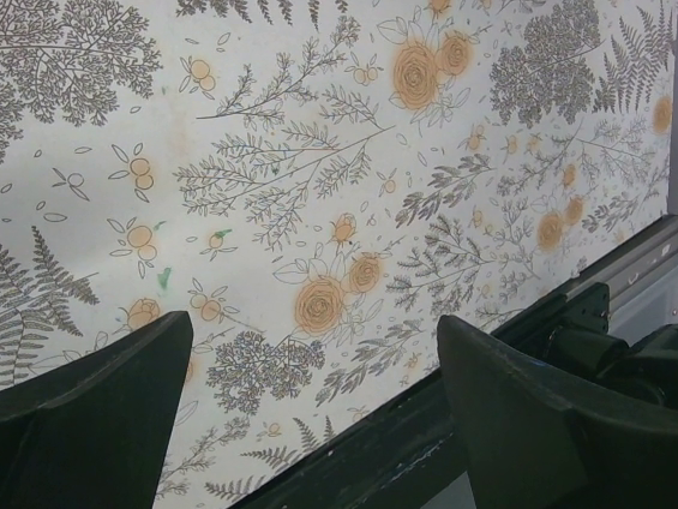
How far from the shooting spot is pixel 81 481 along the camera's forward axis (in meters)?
0.080

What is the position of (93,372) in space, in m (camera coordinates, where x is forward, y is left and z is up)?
(0.091, 0.049, -0.024)

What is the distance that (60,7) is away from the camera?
210 mm

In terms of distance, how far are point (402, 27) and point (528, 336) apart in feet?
1.037

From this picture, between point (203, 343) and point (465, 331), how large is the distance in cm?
19.5

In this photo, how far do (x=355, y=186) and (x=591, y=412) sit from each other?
0.259 meters

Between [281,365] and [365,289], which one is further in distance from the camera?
[365,289]

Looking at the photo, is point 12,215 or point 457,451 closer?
point 12,215

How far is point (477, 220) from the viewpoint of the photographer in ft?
1.303

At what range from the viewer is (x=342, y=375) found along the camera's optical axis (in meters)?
0.347

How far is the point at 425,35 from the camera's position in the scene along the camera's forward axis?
32.9 cm

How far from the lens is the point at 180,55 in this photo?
0.243 meters

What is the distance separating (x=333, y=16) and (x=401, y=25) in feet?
0.178

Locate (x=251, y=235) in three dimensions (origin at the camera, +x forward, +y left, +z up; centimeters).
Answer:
(28.5, 5.3, 1.1)

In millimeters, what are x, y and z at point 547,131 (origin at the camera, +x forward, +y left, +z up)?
(427, -185, 109)

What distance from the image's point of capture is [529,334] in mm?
475

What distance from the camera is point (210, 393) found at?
28.9 centimetres

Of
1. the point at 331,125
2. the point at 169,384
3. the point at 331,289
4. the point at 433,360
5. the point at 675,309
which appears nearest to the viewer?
the point at 169,384

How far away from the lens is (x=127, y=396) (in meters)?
0.100

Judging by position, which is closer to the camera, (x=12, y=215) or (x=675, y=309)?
(x=12, y=215)

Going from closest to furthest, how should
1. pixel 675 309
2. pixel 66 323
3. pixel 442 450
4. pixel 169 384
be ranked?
pixel 169 384 < pixel 66 323 < pixel 442 450 < pixel 675 309

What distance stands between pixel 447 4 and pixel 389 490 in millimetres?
386

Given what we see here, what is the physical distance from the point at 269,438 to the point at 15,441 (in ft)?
0.914
